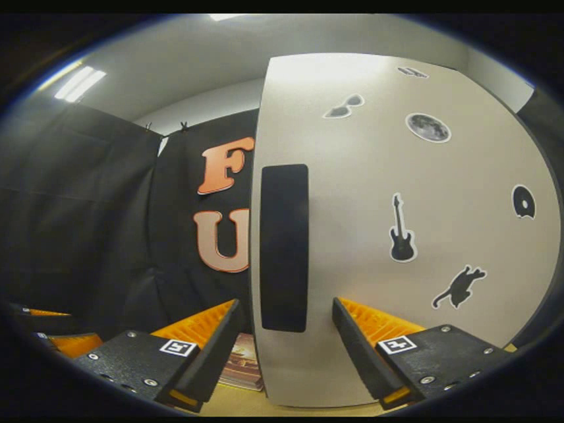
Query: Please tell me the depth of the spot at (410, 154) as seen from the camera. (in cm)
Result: 17.0cm.
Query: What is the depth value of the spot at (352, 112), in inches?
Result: 7.8in.
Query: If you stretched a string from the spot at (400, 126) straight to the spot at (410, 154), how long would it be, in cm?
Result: 3.8cm.
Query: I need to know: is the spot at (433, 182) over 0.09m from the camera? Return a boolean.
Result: True
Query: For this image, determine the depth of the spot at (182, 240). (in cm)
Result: 90.7cm.
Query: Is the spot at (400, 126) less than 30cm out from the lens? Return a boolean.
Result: True
